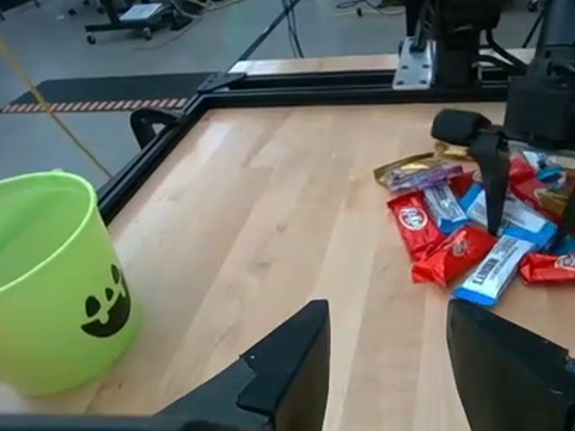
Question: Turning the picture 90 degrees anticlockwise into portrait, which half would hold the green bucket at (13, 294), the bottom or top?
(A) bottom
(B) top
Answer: A

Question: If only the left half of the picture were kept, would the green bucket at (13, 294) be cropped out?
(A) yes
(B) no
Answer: B

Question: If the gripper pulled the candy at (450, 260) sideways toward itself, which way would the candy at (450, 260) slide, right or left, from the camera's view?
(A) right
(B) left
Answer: B

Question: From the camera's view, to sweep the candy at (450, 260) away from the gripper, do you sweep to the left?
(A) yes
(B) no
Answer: B

